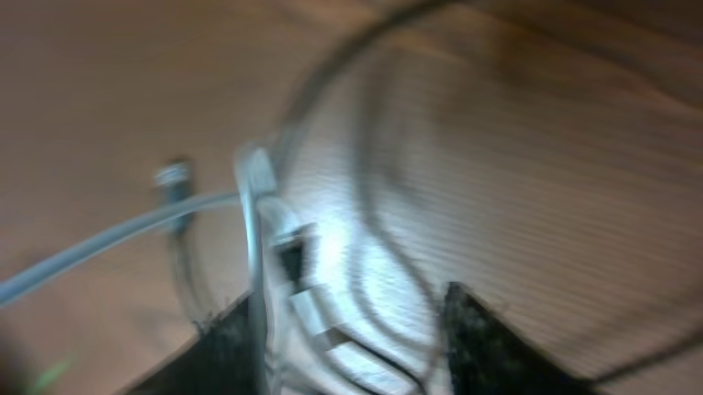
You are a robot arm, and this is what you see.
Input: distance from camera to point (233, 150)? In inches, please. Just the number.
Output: 7.8
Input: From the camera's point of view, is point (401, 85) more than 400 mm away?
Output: No.
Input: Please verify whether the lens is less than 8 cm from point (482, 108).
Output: No.
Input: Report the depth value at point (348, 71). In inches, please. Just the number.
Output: 6.7
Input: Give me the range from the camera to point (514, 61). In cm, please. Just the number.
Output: 15.2
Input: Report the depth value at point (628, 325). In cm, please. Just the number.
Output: 16.7
